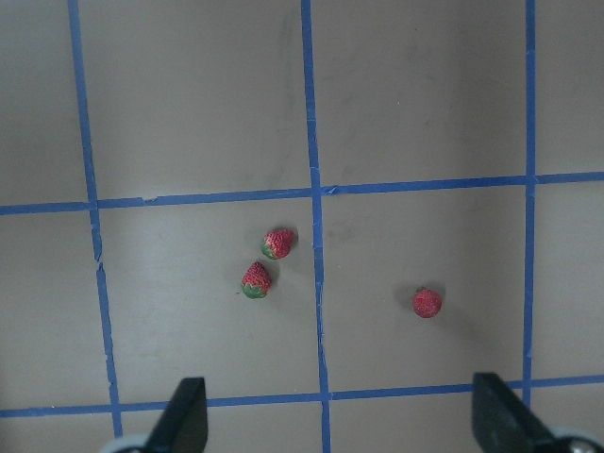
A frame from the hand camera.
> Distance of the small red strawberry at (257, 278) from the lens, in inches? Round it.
18in.
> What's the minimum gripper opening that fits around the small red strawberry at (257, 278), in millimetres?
30mm.
